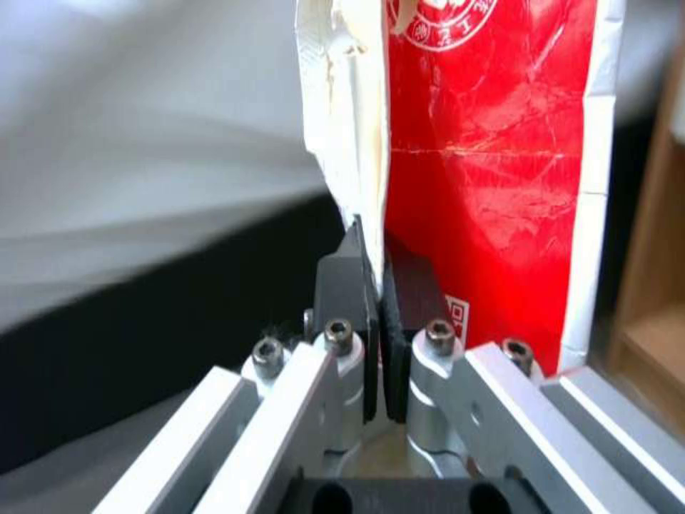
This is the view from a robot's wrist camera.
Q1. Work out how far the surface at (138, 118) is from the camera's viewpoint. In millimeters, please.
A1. 233

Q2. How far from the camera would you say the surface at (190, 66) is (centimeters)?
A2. 23.0

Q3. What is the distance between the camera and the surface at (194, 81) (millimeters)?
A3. 237

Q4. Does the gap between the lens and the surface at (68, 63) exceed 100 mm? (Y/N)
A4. Y.

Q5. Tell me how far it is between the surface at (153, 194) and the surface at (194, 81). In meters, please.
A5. 0.073

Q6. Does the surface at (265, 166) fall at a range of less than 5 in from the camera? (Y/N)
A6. N.

